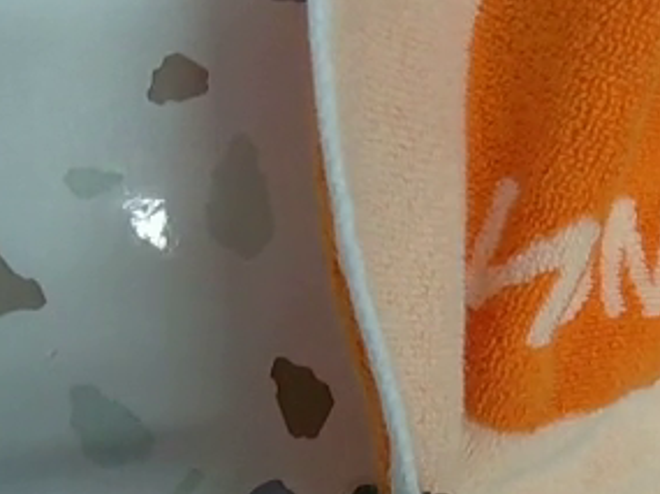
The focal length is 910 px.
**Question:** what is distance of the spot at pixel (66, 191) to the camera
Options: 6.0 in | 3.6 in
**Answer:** 6.0 in

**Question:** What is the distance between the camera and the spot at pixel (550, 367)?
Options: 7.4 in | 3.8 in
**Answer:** 7.4 in

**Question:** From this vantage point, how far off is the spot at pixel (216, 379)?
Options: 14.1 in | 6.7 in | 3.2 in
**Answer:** 6.7 in

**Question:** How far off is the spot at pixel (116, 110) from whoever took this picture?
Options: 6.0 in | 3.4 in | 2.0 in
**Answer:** 6.0 in

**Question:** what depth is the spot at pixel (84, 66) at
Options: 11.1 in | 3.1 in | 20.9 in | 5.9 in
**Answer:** 5.9 in

